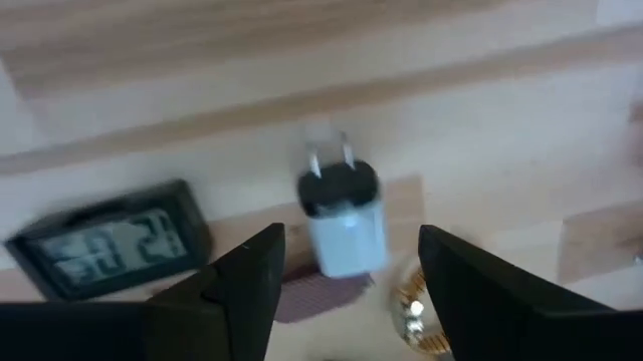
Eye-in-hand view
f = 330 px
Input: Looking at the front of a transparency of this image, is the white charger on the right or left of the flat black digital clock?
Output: right
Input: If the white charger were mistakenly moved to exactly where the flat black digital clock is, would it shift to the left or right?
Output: left
